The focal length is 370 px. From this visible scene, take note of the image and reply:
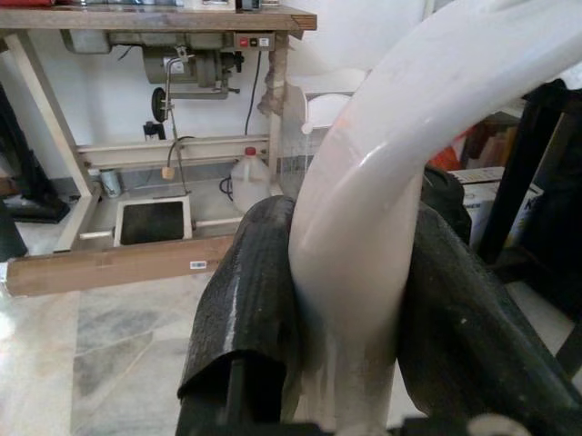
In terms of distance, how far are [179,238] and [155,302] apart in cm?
24.0

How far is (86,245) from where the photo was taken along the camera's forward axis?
4.031ft

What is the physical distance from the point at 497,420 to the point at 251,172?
1.326m

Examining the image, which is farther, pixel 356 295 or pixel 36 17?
pixel 36 17

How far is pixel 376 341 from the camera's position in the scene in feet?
0.224

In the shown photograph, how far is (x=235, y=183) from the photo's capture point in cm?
139.4

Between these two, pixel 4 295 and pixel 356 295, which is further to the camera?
pixel 4 295

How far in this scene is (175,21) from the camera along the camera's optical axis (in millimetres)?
906

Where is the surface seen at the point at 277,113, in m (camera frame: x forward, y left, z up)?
(1.328, 0.050, 0.355)

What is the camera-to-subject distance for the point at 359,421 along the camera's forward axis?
0.261ft

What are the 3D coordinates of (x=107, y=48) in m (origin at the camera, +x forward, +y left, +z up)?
(0.971, 0.486, 0.431)

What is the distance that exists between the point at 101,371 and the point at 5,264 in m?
0.460

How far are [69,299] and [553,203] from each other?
4.741 feet

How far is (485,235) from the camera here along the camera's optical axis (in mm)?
1036

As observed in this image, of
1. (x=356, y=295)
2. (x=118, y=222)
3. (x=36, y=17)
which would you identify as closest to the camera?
(x=356, y=295)

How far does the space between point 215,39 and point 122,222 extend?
0.674 metres

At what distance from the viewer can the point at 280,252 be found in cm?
6.6

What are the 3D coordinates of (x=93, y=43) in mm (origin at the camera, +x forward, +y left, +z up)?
(951, 513, 436)

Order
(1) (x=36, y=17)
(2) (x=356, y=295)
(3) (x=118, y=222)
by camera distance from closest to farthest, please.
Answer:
(2) (x=356, y=295) < (1) (x=36, y=17) < (3) (x=118, y=222)

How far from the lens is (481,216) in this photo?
108.1 cm

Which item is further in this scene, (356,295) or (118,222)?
(118,222)

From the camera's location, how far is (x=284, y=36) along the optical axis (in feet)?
3.498
